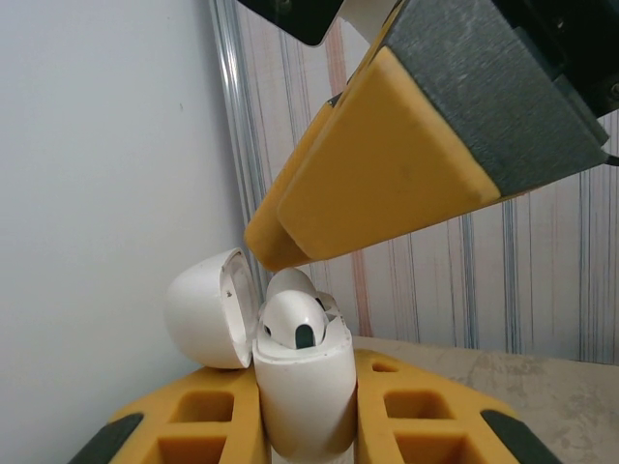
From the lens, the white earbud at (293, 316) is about 72mm away.
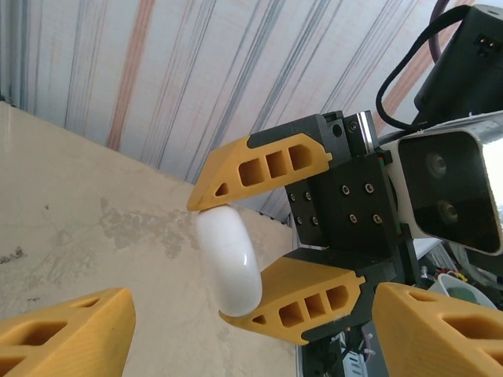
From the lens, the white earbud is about 116mm away.
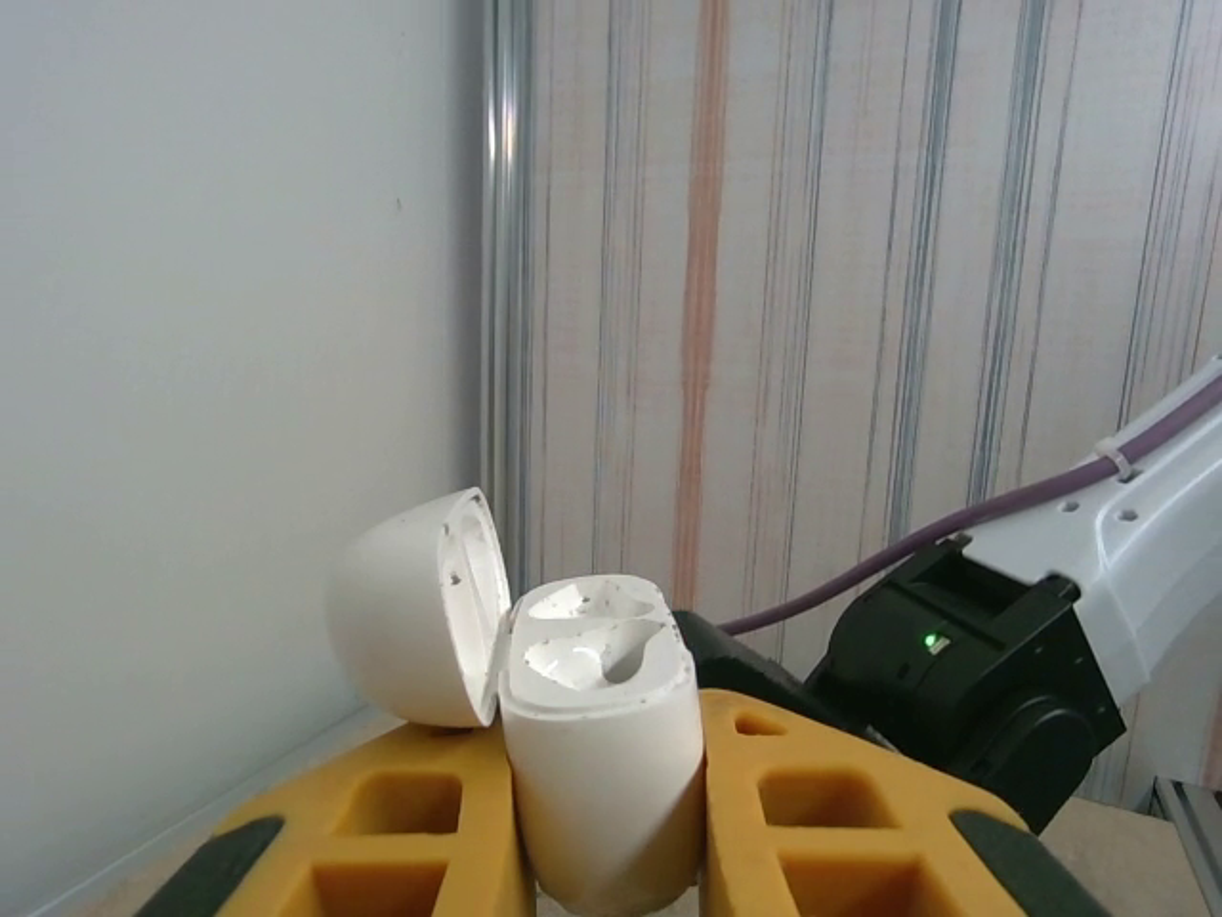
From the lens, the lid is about 71mm away.
